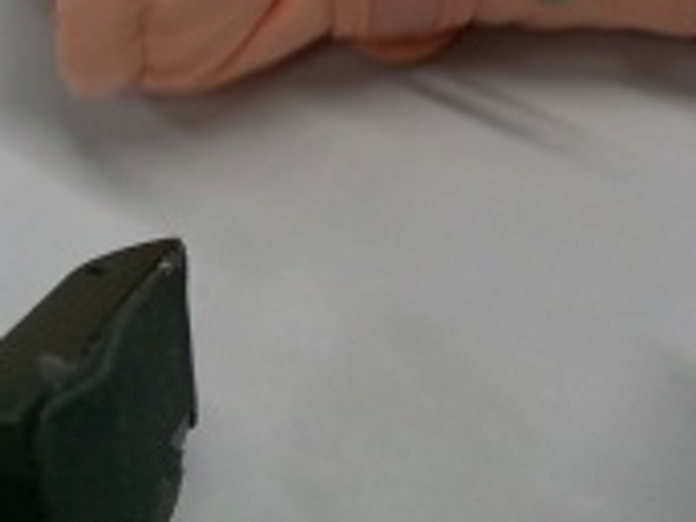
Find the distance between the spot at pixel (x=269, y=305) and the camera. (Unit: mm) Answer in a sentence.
Along the camera's viewing axis, the spot at pixel (x=269, y=305) is 140 mm out.
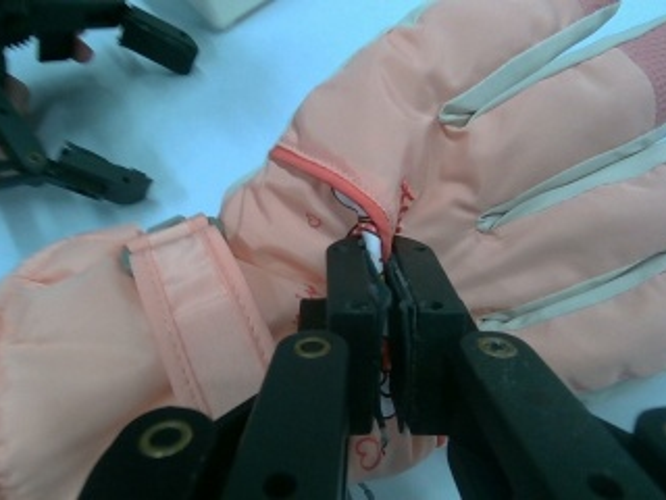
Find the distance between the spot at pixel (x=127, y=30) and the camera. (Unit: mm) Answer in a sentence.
Along the camera's viewing axis, the spot at pixel (x=127, y=30) is 244 mm out.
